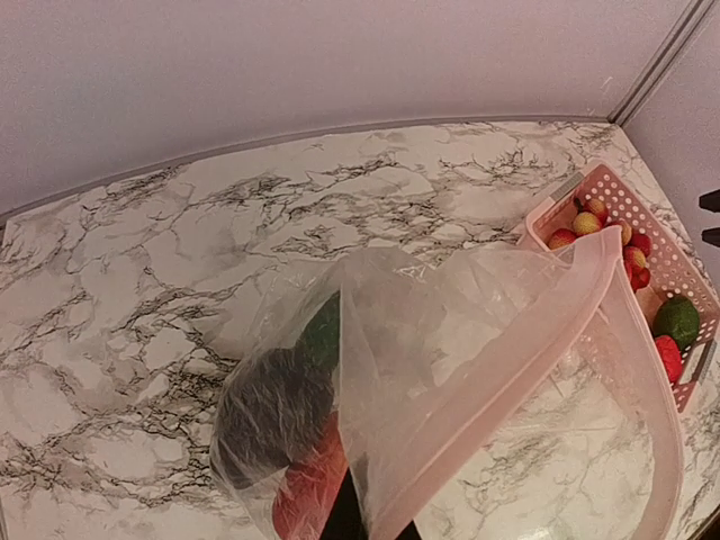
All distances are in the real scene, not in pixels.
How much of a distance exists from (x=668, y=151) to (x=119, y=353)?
93.9 centimetres

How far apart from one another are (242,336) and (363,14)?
37.8 cm

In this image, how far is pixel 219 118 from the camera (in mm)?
437

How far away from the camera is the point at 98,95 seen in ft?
1.084

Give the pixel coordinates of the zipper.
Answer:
(512, 377)

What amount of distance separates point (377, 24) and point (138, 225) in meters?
0.373

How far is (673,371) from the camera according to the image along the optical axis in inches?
13.48

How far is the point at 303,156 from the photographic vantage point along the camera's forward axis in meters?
0.470

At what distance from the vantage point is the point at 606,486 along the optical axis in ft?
1.101

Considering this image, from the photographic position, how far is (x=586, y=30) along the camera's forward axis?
16.93 inches

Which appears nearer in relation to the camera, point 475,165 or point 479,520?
point 479,520

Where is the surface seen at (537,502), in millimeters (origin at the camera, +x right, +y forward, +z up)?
(179, 325, -236)

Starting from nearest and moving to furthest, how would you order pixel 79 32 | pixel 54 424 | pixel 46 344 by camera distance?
pixel 79 32, pixel 54 424, pixel 46 344

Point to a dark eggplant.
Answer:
[272,411]

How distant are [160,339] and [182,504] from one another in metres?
0.169

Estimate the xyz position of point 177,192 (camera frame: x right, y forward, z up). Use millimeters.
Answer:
(-237, 426, 106)

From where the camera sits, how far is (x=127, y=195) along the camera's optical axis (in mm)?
417

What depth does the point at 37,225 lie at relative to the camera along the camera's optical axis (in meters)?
0.382

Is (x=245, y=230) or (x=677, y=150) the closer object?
(x=245, y=230)
